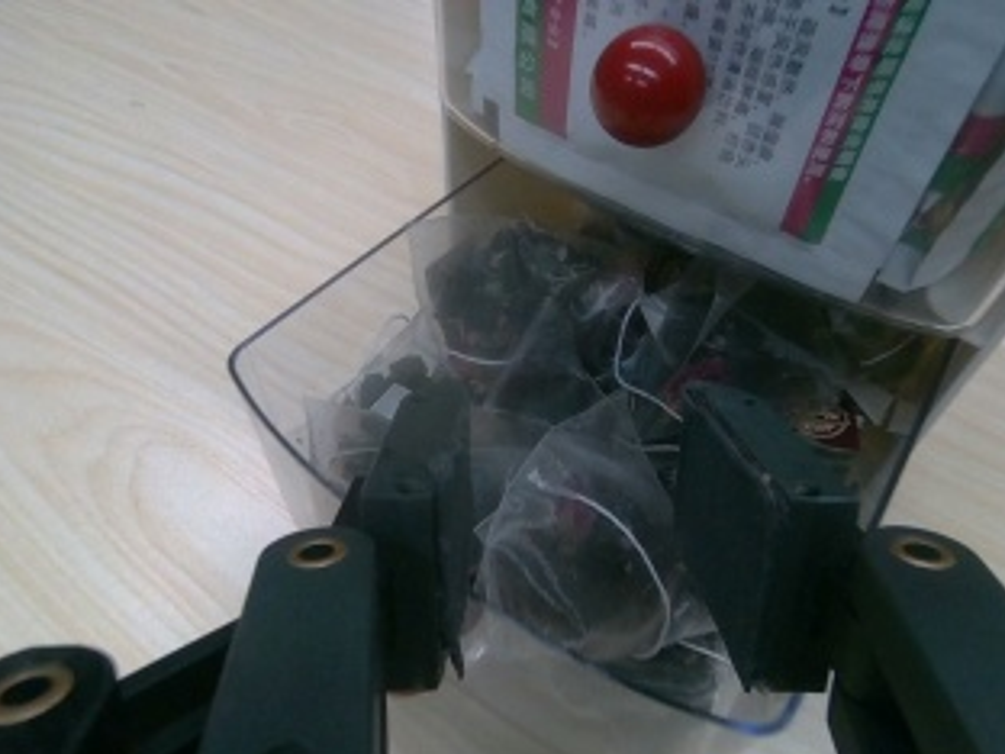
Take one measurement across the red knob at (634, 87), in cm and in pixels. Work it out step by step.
Physical span ≈ 1.6 cm
Edge pixels: (594, 87), (703, 87)
Span in the image = 703 - 594 = 109 px
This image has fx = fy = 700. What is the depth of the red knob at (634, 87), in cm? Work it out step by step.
Distance from the camera = focal length * physical span / span in the image = 700 * 1.6 / 109 = 10.3 cm
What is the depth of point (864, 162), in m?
0.104
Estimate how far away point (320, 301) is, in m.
0.153
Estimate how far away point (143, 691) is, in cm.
6.0
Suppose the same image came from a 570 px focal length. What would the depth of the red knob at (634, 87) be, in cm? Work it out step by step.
Distance from the camera = focal length * physical span / span in the image = 570 * 1.6 / 109 = 8.4 cm
